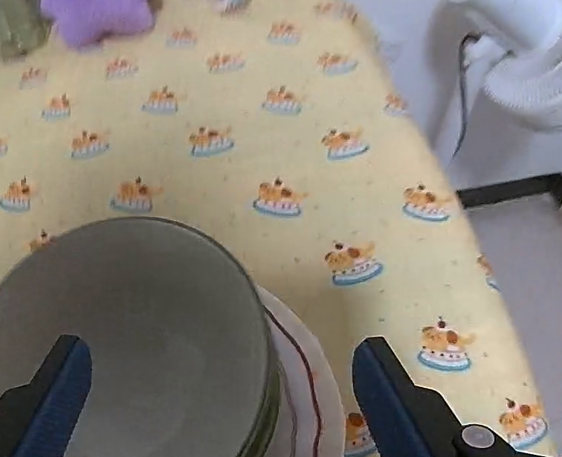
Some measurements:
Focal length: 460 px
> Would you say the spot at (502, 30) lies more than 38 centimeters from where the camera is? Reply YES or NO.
YES
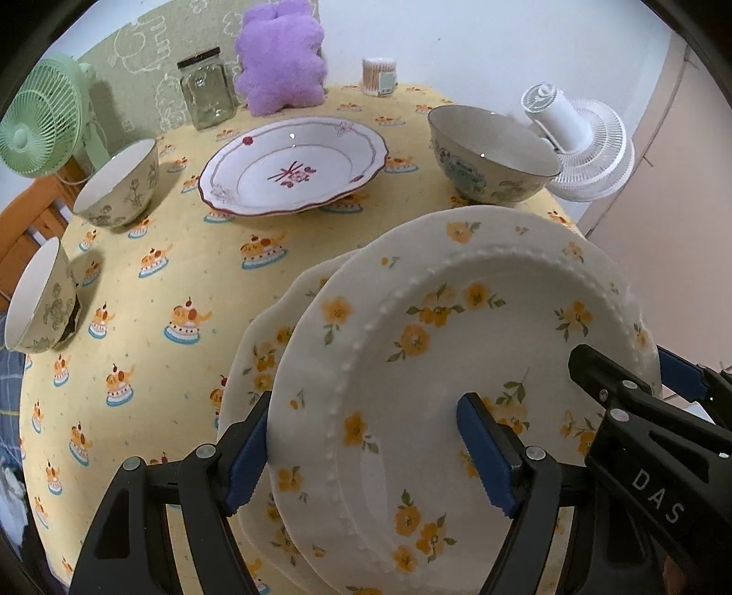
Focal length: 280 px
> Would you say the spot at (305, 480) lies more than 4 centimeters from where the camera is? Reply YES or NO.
YES
